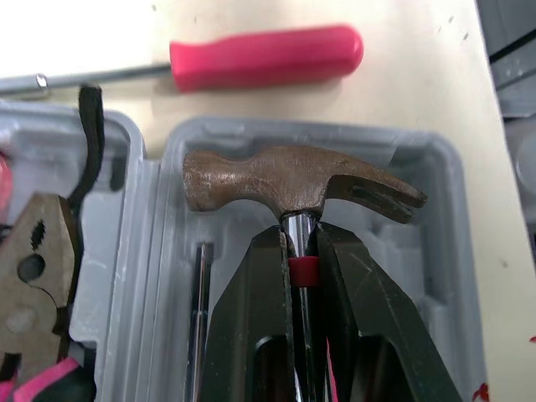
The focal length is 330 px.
**Question:** Find the depth of the red handle near <278, 58>. Use inches. Leave out the unit.
**Answer:** 5.9

**Question:** Can u tell how long the red handle near <278, 58> is
Use inches. Leave out the unit.
**Answer:** 3.4

